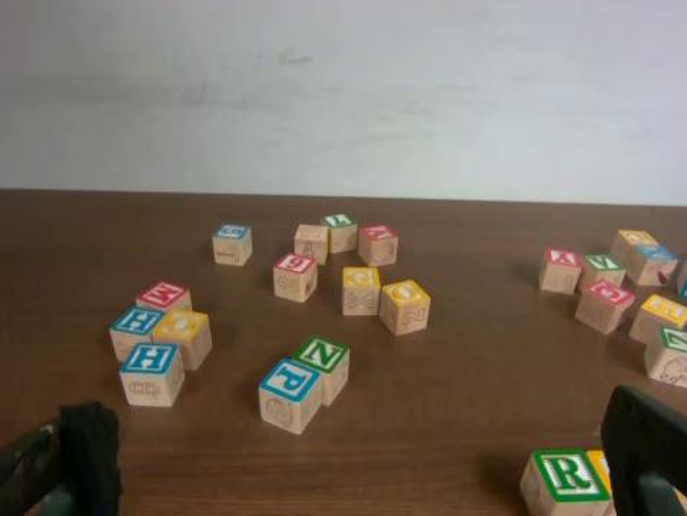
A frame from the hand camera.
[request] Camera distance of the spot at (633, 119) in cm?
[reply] 58.6 centimeters
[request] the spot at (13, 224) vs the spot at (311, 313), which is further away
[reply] the spot at (13, 224)
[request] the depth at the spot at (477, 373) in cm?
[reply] 34.8 centimeters
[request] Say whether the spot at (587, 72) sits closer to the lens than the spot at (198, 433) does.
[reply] no
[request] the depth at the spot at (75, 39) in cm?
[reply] 53.7 centimeters
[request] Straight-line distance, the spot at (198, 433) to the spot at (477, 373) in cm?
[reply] 20.2 centimeters
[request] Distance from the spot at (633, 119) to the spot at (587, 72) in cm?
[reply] 9.3 centimeters
